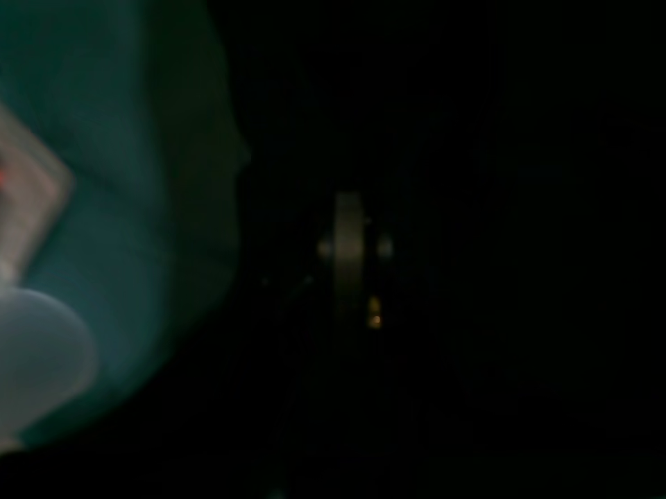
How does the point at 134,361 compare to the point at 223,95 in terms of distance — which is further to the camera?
the point at 134,361

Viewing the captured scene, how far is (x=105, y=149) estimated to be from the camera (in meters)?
0.195

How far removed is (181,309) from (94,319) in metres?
0.063

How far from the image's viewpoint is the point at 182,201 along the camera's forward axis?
194mm

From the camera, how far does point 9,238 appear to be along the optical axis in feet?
0.743

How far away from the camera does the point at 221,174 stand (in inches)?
7.26

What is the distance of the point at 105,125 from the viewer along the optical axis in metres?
0.190

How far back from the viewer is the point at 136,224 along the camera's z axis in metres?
0.205

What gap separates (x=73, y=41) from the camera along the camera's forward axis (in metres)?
0.180

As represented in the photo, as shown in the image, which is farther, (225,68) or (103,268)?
(103,268)

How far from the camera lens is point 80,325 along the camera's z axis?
0.238 m

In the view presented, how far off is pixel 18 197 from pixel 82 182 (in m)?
0.045

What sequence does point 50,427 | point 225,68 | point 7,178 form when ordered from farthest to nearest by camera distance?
1. point 50,427
2. point 7,178
3. point 225,68

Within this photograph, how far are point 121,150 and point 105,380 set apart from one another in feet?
0.499

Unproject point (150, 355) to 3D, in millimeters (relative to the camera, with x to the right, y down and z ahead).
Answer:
(-112, 65, 233)

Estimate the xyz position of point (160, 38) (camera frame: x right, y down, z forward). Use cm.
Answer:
(-7.7, -9.4, 17.0)

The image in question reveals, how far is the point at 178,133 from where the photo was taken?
7.19 inches

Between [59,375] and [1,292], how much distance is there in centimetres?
6.5

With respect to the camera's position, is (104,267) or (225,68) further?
(104,267)

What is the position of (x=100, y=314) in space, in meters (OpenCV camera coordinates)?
(-0.141, 0.040, 0.231)

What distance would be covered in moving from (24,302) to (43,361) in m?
0.037

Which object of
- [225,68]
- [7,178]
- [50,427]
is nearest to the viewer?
[225,68]

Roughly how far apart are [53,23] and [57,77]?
2.4 cm
